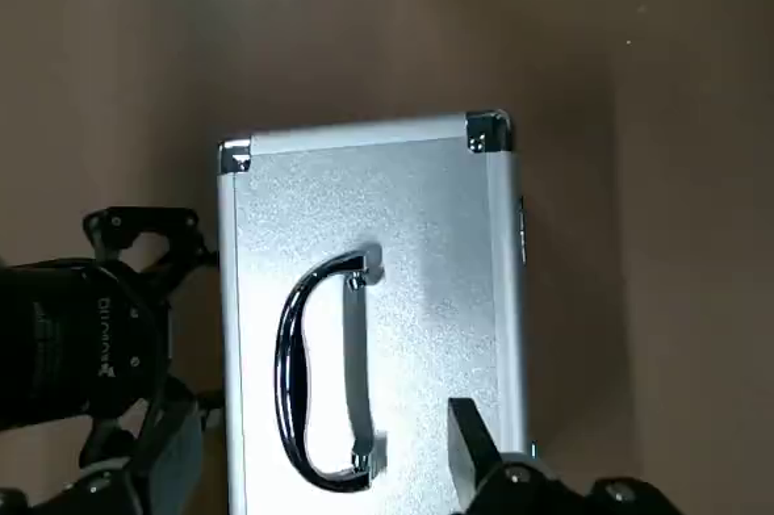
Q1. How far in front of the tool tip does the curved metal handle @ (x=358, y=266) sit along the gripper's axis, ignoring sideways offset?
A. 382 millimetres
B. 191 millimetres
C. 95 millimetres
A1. C

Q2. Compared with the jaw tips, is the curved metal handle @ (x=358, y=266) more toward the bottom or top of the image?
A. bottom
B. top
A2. B

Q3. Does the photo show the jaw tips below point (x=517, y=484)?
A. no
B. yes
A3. A

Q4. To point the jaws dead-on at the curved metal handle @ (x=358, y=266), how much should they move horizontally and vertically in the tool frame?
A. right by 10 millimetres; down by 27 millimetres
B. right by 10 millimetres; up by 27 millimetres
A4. B

